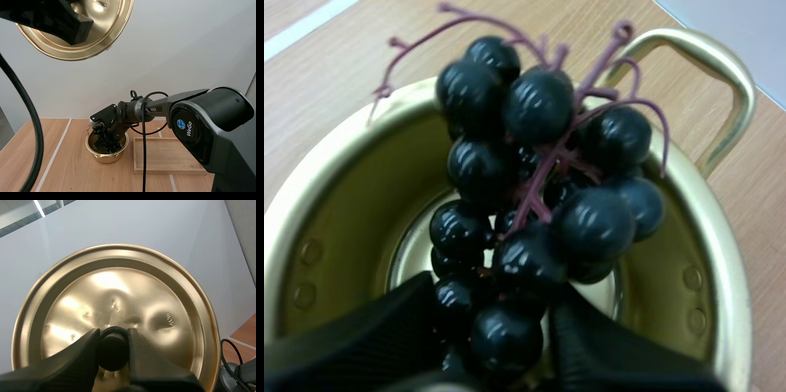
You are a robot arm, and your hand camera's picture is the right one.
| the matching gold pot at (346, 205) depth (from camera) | 12.2 centimetres |
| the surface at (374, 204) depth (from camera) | 13.6 centimetres |
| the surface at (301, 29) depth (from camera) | 20.6 centimetres |
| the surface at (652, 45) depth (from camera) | 11.1 centimetres |
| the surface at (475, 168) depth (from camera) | 9.1 centimetres |
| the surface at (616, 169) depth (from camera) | 9.3 centimetres |
